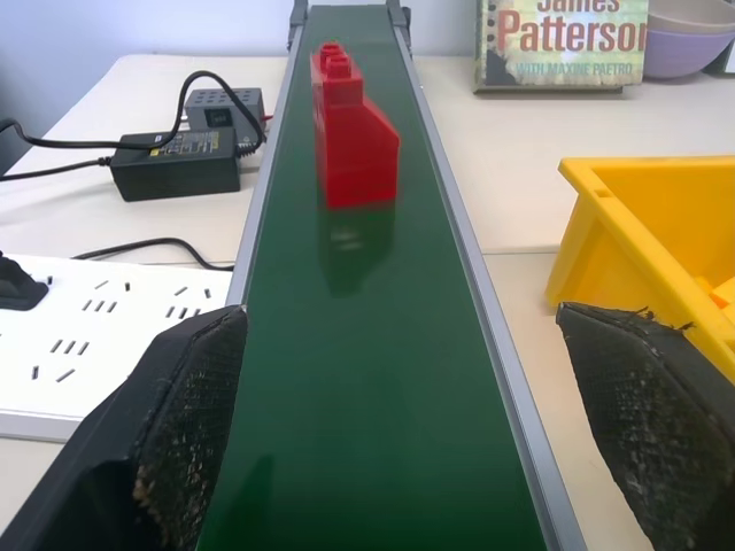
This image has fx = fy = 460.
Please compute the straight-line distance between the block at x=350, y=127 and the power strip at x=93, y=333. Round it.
15 centimeters
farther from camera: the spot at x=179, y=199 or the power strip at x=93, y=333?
the spot at x=179, y=199
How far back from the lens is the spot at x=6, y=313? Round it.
22 centimeters
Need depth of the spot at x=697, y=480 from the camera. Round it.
6 centimeters
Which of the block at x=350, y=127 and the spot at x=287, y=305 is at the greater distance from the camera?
the block at x=350, y=127
